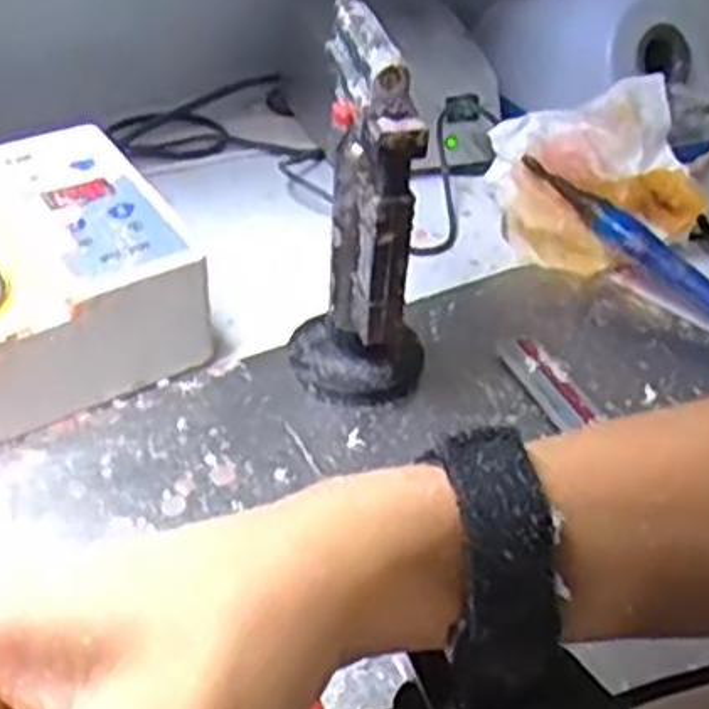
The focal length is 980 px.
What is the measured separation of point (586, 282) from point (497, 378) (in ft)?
0.34

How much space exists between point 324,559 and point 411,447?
18.9cm

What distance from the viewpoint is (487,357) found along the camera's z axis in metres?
0.45

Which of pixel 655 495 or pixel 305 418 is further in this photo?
pixel 305 418

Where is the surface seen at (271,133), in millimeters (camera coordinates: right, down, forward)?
(-55, -148, 658)

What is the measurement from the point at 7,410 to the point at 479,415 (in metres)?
0.19

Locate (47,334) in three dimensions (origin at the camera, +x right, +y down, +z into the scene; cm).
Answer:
(-11.7, -0.8, 37.4)

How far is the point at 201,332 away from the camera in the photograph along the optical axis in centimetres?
42.4

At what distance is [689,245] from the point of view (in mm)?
534

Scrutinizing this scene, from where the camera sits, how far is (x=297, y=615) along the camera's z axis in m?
0.21

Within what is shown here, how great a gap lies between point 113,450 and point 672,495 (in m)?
0.23

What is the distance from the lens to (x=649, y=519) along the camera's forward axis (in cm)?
23.9

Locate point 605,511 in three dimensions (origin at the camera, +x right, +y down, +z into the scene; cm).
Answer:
(6.0, 3.8, 23.8)

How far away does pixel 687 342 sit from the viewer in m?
0.48

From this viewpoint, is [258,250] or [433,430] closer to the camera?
[433,430]

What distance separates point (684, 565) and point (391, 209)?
0.17m

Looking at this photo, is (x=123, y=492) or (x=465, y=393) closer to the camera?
(x=123, y=492)

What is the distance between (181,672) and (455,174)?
0.45 m

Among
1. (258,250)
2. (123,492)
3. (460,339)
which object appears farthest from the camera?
(258,250)

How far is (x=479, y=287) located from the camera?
0.50 m

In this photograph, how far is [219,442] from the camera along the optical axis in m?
0.40

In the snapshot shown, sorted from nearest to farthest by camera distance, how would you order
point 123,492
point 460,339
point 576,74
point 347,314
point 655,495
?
point 655,495, point 123,492, point 347,314, point 460,339, point 576,74

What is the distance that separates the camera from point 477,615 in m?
0.23
